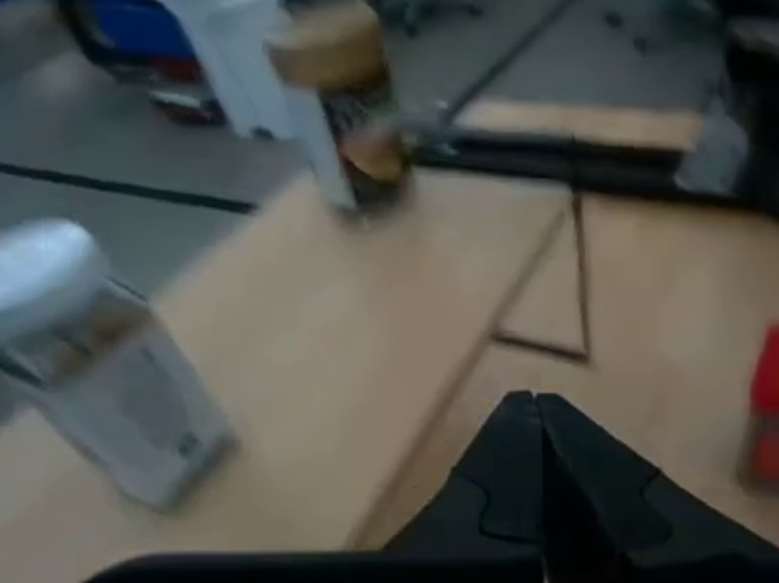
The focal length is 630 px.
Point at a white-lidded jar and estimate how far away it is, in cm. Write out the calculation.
Location: (72, 336)
Opposite edges: (37, 405), (144, 302)
Span in pixels = √((144 − 37)² + (405 − 302)²) = 149 px
Actual span ≈ 4.4 cm
Depth = focal length × actual span ÷ span in pixels = 630 × 4.4 ÷ 149 = 18.6 cm
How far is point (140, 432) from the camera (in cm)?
21.7
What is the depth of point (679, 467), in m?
0.382
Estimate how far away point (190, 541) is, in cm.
22.6
